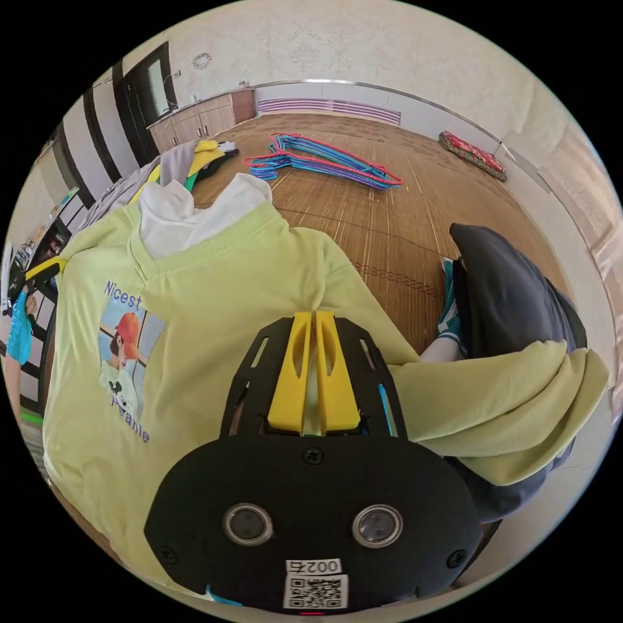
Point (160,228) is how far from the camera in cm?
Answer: 21.2 cm.
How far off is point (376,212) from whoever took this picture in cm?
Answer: 32.6 cm.
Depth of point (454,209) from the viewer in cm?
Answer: 38.2 cm.
